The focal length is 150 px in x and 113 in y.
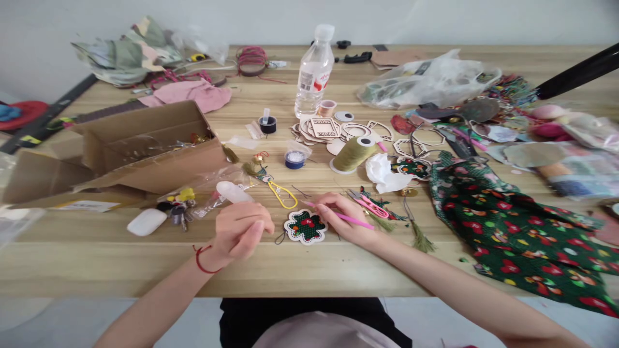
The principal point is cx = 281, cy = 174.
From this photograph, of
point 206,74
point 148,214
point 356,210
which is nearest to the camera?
point 356,210

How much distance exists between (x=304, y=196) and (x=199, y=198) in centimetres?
22.0

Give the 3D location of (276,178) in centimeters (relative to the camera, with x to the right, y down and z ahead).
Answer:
(-1.2, 1.1, 34.7)

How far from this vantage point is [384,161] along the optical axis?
1.050ft

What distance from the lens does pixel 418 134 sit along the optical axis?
1.354ft

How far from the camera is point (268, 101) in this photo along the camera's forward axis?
1.608ft

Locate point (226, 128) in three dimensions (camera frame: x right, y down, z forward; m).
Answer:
(-0.155, -0.173, 0.424)

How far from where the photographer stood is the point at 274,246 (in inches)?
10.53

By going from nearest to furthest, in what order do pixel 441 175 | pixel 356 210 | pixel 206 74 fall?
pixel 356 210, pixel 441 175, pixel 206 74

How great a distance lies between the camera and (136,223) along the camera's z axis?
0.915 feet

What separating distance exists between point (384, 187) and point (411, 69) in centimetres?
50.0

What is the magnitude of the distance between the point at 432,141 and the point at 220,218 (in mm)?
559

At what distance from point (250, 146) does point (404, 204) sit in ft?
1.281

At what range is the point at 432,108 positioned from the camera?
45.4 centimetres

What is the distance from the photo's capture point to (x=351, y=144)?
0.268m

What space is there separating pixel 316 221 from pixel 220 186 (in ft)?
0.652

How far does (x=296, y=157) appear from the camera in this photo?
0.330 m

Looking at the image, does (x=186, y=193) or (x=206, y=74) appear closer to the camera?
(x=186, y=193)

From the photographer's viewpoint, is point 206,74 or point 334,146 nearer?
point 334,146

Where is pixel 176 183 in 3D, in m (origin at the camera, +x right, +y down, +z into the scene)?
(-0.177, 0.020, 0.253)

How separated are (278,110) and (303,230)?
1.483 ft

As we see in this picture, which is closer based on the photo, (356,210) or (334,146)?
(356,210)

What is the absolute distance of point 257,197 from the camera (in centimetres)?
32.3
